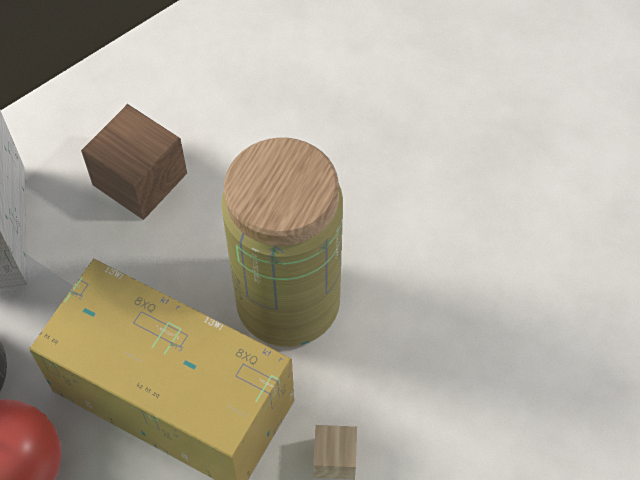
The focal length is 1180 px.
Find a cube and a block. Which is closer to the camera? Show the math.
Cube: pixel (335, 452), depth ≈ 69.0 cm
Block: pixel (135, 161), depth ≈ 76.0 cm
Comparison: 69.0 < 76.0
Closer to the camera: cube
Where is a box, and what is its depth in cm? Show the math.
Pixel: (165, 373)
Opposite edges: (56, 312), (275, 431)
Span in the image = √((275 − 56)² + (431 − 312)²) = 249 px
Actual span ≈ 14.8 cm
Depth = focal length × actual span ÷ span in the image = 1180 × 14.8 ÷ 249 = 70.1 cm
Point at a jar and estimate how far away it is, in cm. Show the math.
Pixel: (284, 240)
Opposite edges: (227, 242), (341, 242)
Span in the image = 341 − 227 = 114 px
Actual span ≈ 6.4 cm
Depth = focal length × actual span ÷ span in the image = 1180 × 6.4 ÷ 114 = 66.2 cm
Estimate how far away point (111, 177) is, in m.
0.77
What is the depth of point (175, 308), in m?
0.68
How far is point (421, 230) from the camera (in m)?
0.79
